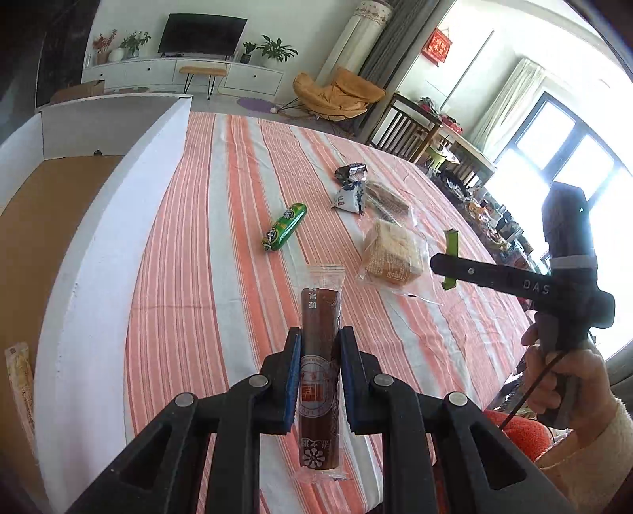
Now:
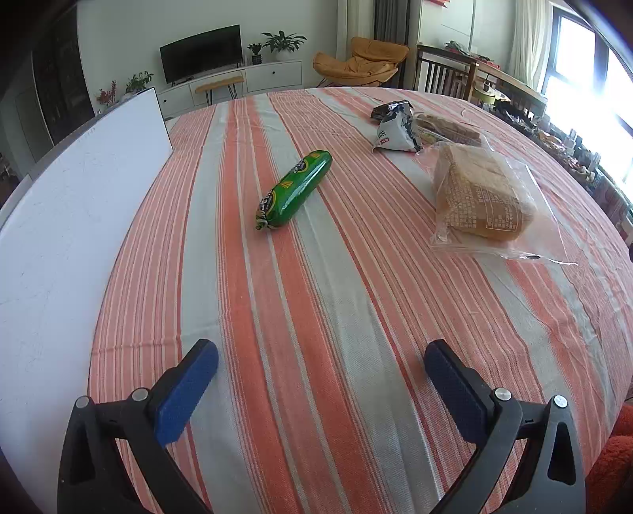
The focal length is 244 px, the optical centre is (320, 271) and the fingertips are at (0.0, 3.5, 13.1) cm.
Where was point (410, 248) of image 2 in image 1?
[343, 279]
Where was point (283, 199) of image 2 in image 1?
[280, 235]
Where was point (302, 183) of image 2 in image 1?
[289, 226]
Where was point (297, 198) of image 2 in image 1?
[286, 235]
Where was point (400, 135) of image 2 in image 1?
[352, 201]
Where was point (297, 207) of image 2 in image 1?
[285, 241]
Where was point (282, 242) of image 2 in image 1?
[274, 260]
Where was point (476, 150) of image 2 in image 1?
[397, 228]
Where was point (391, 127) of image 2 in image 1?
[348, 194]
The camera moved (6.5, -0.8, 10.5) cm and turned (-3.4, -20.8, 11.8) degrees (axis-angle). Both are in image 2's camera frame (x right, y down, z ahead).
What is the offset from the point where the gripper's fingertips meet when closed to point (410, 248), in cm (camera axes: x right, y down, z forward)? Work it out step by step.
Match in image 1: (343, 279)
Lens distortion: too large to triangulate
Depth ~ 14.8 cm
Right of the camera ~ 5.8 cm
Down from the camera ~ -1.5 cm
Offset = (right, down, depth) - fingertips = (5.8, -1.5, 14.8) - (0.0, 3.5, 13.1) = (5.8, -5.0, 1.7) cm
Would closing now pinch that exact spot? no
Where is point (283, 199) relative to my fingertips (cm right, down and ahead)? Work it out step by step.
Match in image 1: (280, 235)
Lens distortion: small
Without the rotation = (280, 235) rotated by (3.4, 20.8, -11.8) degrees = (361, 220)
Parallax in x = 361 - 283 = 78 px
Pixels from centre = 361 - 320 = 41 px
Depth = (focal length * move right - pixels from centre * move ahead) / parallax = (244 * 6.5 - 41 * 10.5) / 78 = (1586 - 430.5) / 78 = 1155.5 / 78 = 14.8 cm
Right of the camera ~ -2.3 cm
Down from the camera ~ -4.6 cm
Offset = (right, down, depth) - fingertips = (-2.3, -4.6, 14.8) - (0.0, 3.5, 13.1) = (-2.3, -8.1, 1.7) cm
Would closing now pinch that exact spot? no
